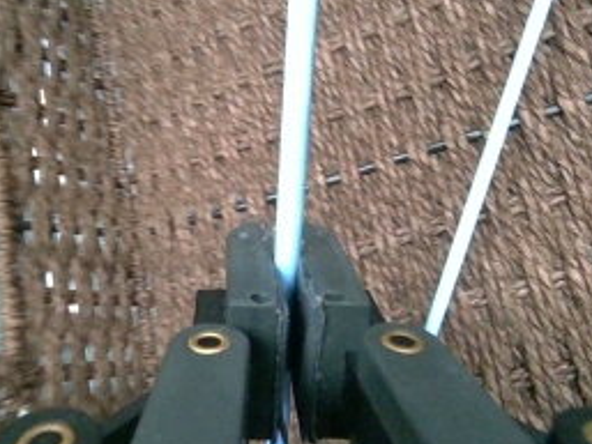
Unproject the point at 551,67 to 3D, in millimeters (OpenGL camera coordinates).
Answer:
(80, 49, -171)

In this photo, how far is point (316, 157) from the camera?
0.190 meters

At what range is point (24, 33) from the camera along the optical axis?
0.175 meters

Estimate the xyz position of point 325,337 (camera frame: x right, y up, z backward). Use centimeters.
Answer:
(0.4, -1.8, -7.7)

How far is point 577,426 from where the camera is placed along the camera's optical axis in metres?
0.061

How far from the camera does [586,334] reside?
159 millimetres

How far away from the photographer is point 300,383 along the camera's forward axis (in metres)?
0.085

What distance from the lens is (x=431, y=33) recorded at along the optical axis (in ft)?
0.602

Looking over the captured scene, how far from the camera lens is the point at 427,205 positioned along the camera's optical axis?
0.578 ft

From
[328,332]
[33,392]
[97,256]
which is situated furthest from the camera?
[97,256]

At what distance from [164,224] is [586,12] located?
0.162 m

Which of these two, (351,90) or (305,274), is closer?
(305,274)

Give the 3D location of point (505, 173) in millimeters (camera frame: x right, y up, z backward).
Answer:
(66, 15, -171)

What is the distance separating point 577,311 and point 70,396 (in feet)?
0.526

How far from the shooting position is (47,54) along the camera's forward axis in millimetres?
185

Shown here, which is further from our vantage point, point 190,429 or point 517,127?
point 517,127

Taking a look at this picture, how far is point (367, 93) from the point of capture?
0.187 meters

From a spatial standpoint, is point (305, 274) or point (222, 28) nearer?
point (305, 274)

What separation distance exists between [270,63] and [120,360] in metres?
0.130

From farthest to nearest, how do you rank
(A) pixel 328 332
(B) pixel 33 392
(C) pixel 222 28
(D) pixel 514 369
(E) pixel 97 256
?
(C) pixel 222 28 > (E) pixel 97 256 > (D) pixel 514 369 > (B) pixel 33 392 > (A) pixel 328 332

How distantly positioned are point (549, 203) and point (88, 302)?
0.516 ft

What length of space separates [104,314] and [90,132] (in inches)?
2.98
